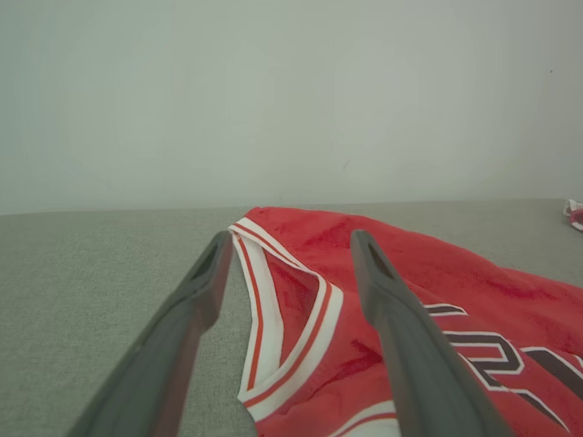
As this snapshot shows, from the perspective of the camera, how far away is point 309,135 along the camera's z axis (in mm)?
519

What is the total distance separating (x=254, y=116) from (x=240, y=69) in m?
0.072

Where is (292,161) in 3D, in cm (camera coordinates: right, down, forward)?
(0.2, -10.4, 53.5)

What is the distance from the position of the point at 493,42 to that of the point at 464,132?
0.510 ft

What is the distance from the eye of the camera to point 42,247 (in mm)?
276

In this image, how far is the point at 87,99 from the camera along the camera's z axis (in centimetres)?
41.9

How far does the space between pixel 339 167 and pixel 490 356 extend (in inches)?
16.85

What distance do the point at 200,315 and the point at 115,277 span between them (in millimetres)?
210

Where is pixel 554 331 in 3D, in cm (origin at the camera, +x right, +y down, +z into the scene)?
(21.4, 9.2, 22.7)

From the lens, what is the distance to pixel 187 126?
468 millimetres

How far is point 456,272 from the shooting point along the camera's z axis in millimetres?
260

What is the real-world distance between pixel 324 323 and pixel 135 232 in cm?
23.7

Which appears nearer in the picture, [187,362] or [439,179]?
[187,362]

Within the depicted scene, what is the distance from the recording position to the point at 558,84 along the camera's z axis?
0.571 meters

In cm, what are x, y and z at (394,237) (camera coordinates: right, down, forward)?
(9.2, 1.7, 26.0)

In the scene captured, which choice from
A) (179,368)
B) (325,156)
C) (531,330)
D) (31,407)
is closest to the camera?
(179,368)

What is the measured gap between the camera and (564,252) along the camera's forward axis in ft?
1.146

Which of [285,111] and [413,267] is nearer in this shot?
[413,267]

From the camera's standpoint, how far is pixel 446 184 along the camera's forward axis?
63.6 cm

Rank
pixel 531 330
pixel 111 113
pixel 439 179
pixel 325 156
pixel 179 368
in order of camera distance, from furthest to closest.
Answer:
pixel 439 179 > pixel 325 156 > pixel 111 113 > pixel 531 330 > pixel 179 368

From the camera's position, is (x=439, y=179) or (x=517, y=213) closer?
(x=517, y=213)

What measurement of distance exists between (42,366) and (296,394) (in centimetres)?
16.4

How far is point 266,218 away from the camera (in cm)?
27.8
